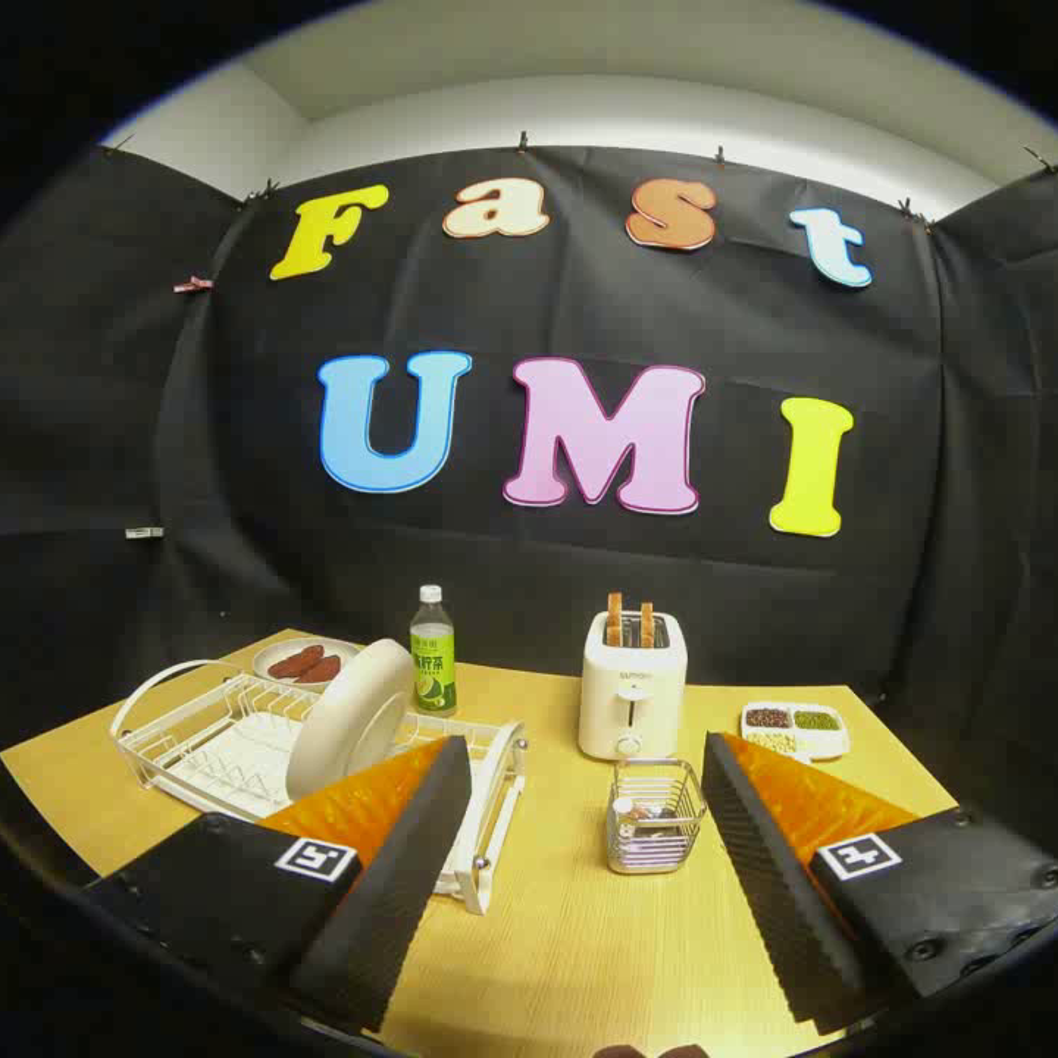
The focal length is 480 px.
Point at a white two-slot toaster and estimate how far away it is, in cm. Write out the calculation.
Pixel: (632, 685)
Edge pixels: (581, 675), (685, 684)
Span in the image = sqrt((685 - 581)**2 + (684 - 675)**2) = 104 px
True span ~ 11.8 cm
Distance = focal length * true span / span in the image = 480 * 11.8 / 104 = 54.5 cm
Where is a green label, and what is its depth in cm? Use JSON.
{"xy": [434, 653], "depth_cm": 60.0}
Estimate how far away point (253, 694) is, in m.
0.519
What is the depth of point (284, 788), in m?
0.381
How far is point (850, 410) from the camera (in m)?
0.875
